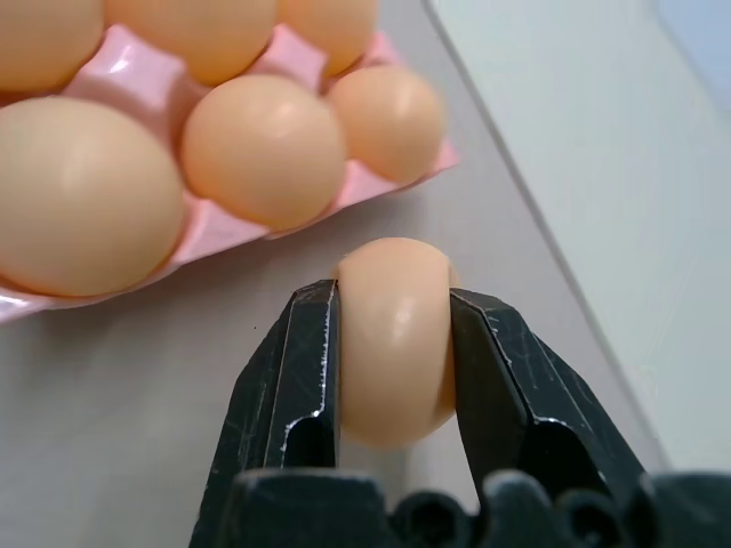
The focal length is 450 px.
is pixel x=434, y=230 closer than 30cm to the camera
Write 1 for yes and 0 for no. 1
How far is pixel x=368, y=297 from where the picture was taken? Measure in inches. roughly 3.4in
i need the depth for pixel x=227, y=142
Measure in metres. roughly 0.101m
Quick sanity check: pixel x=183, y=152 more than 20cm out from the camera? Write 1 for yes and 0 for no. 0
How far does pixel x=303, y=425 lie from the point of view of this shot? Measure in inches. roughly 2.3in
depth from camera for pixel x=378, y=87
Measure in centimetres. roughly 13.1cm
